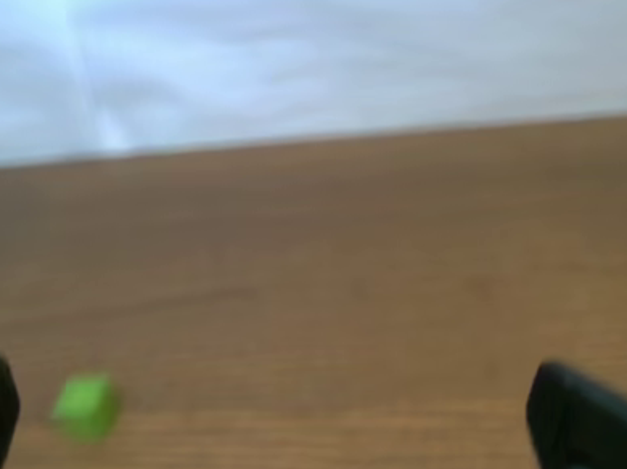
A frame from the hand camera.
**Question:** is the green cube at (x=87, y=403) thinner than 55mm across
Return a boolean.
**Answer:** True

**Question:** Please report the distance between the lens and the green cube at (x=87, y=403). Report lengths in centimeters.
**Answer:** Roughly 31.6cm.

